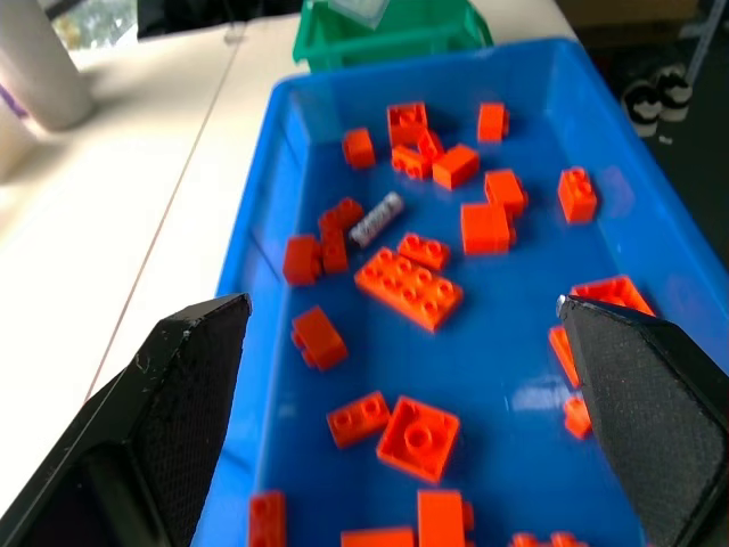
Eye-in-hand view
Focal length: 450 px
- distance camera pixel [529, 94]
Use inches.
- approximately 13.7 inches
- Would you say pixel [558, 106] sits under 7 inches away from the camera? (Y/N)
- N
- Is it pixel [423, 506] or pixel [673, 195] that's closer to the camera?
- pixel [423, 506]
